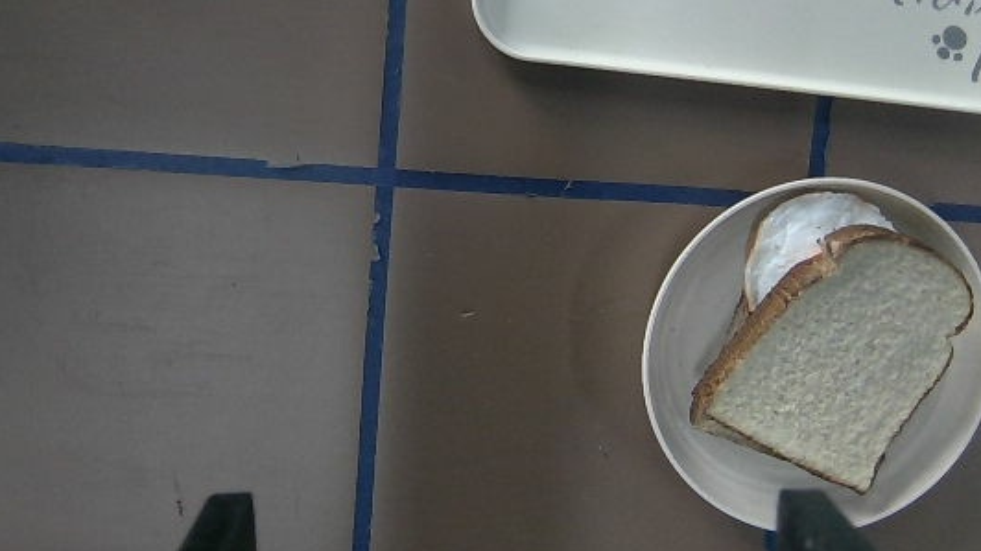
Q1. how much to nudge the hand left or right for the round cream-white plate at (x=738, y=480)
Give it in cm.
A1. right 15.3 centimeters

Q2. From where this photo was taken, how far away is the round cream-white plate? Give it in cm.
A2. approx. 48.5 centimeters

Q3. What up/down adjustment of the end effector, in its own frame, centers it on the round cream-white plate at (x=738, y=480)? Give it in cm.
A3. down 13.3 centimeters

